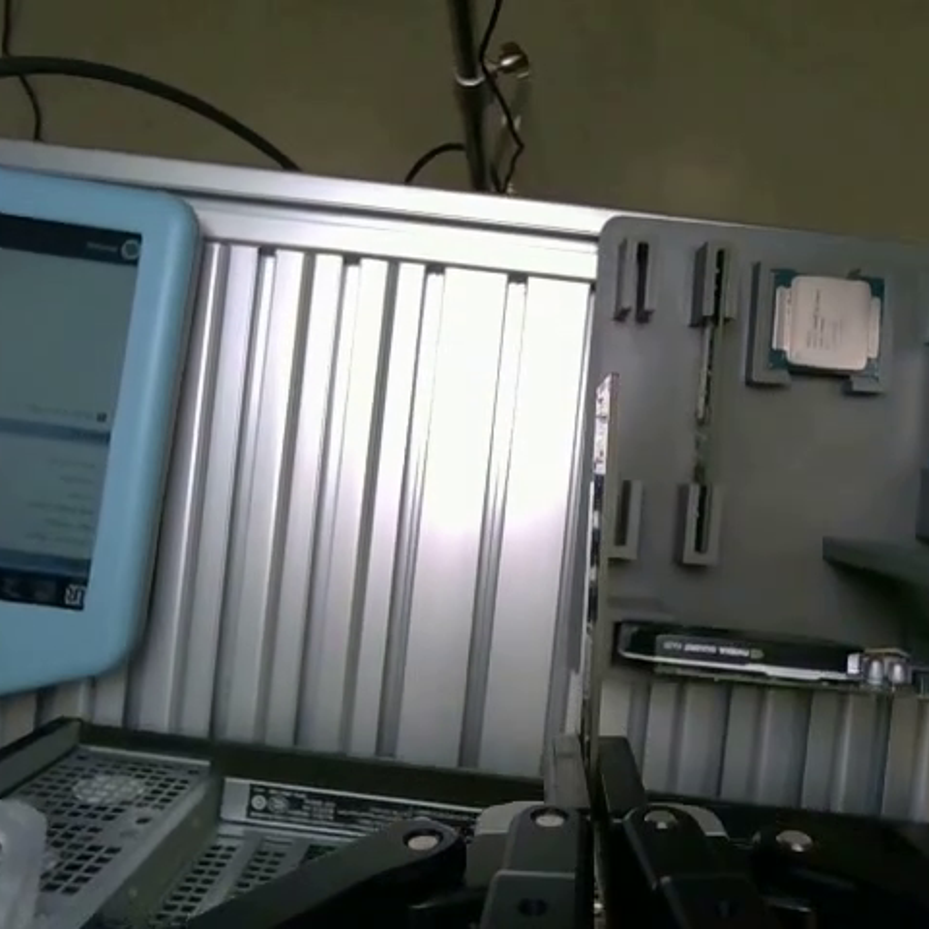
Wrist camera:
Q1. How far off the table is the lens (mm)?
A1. The camera is at 364 millimetres.

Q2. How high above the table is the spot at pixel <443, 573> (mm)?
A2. It's 0 millimetres up.

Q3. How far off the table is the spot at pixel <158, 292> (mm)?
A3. It's 35 millimetres up.

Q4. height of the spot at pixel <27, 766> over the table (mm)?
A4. It's 45 millimetres up.

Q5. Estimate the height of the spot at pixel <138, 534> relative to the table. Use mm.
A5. Its height is 33 millimetres.

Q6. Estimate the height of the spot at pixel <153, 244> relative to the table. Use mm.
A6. Its height is 34 millimetres.

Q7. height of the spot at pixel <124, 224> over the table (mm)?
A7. It's 35 millimetres up.

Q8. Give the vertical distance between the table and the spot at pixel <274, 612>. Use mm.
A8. Its height is 0 millimetres.

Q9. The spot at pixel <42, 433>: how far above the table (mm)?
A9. Its height is 31 millimetres.

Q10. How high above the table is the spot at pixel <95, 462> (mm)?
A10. It's 32 millimetres up.

